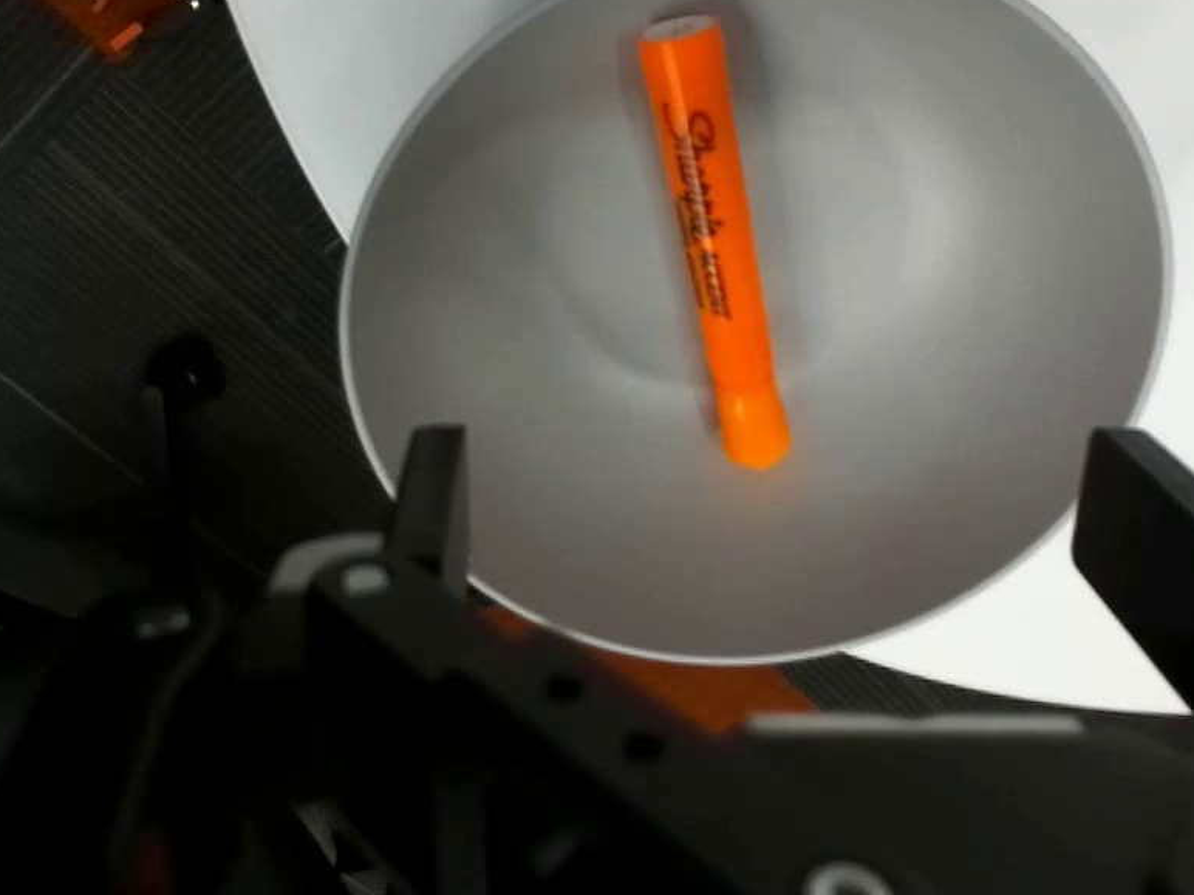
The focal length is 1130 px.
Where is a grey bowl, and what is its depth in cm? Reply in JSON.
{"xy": [942, 150], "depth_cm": 28.0}
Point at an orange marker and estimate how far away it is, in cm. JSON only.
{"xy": [681, 50], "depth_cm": 25.1}
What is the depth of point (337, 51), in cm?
27.8
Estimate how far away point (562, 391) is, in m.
0.306
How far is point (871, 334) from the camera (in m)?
0.310
